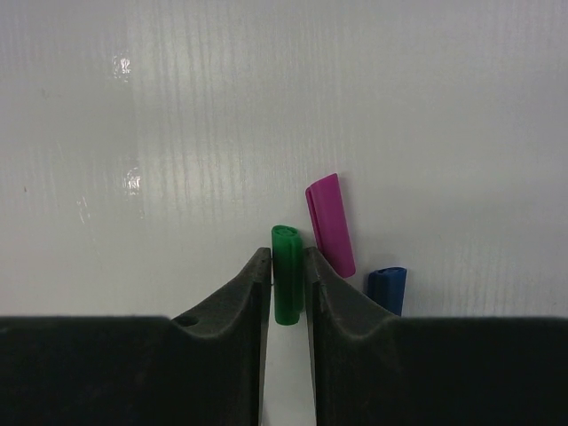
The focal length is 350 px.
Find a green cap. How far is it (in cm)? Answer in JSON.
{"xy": [287, 244], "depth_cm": 13.9}
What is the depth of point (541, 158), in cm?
12.7
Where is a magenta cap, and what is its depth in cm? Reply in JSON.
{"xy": [324, 193], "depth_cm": 13.5}
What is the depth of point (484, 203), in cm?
13.4
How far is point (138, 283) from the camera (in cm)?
17.0
